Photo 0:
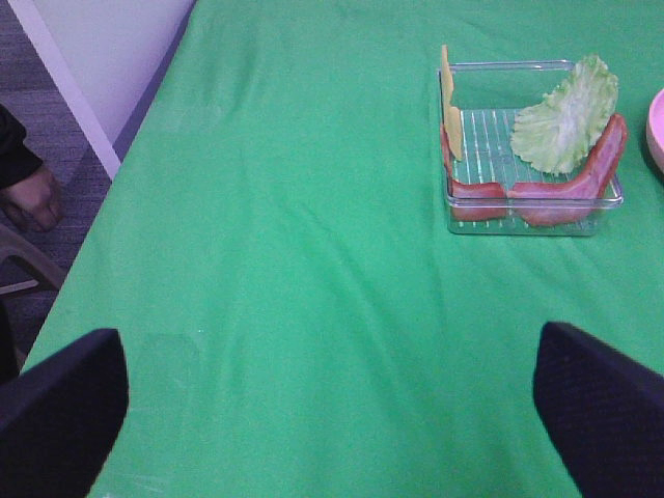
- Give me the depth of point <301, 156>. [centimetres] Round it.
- ~53 cm
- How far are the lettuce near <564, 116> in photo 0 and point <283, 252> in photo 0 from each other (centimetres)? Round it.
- ~29 cm
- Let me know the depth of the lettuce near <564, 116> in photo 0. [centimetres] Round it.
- ~48 cm
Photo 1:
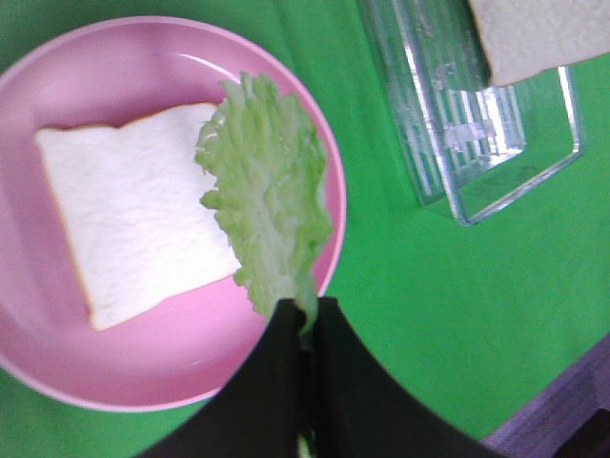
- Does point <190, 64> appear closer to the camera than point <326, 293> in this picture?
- yes
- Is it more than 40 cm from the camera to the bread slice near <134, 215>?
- no
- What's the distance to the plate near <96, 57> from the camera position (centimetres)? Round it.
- ~24 cm
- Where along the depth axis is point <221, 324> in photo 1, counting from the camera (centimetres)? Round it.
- ~29 cm
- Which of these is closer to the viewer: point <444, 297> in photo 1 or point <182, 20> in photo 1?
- point <182, 20> in photo 1
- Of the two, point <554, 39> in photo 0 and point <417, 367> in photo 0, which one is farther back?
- point <554, 39> in photo 0
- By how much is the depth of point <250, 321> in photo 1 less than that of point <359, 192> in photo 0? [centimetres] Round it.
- 19 cm
